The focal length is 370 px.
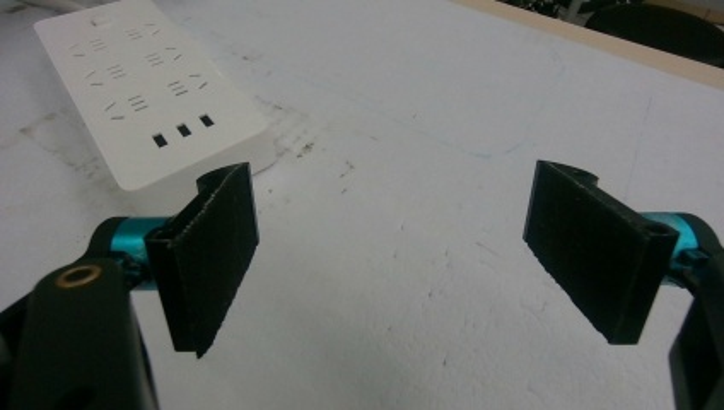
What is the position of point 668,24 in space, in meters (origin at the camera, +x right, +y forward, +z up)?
(0.731, 0.878, 0.428)

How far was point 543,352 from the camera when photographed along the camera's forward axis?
6.70 inches

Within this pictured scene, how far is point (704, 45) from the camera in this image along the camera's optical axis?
2.678 feet

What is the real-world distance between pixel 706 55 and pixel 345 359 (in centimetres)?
104.8

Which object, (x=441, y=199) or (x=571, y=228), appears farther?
(x=441, y=199)

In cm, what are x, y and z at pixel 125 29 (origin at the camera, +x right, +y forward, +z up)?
(-17.8, 27.8, 13.2)

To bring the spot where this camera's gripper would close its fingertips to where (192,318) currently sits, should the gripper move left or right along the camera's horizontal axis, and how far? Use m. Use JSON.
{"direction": "left", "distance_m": 0.043}

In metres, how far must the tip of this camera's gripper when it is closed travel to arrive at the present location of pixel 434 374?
0.088

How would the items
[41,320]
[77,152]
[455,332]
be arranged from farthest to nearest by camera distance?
[77,152]
[455,332]
[41,320]

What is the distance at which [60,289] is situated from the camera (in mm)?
62

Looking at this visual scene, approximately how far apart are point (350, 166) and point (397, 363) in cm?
12.2

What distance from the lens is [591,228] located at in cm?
8.2

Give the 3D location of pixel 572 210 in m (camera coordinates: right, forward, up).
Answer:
(0.051, 0.089, -0.002)

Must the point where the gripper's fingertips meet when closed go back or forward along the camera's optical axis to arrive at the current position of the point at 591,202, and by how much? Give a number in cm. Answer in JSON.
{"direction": "back", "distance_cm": 3.0}

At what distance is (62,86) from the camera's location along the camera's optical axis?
28.1 centimetres

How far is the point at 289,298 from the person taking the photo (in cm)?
18.3

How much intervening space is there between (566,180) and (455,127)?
182 mm

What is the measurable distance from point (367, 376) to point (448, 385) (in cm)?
3.5

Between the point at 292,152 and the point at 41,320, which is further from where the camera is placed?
the point at 292,152

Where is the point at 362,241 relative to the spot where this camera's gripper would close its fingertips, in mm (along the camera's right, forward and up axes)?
(-8, 92, -14)

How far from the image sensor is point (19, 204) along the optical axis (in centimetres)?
21.3

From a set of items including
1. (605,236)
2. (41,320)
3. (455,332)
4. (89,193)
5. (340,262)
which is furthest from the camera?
(89,193)

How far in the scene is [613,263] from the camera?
77mm

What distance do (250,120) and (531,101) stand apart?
0.212 meters

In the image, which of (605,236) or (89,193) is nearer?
(605,236)

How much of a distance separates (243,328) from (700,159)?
31.2cm

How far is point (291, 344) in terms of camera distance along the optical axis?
0.169 meters
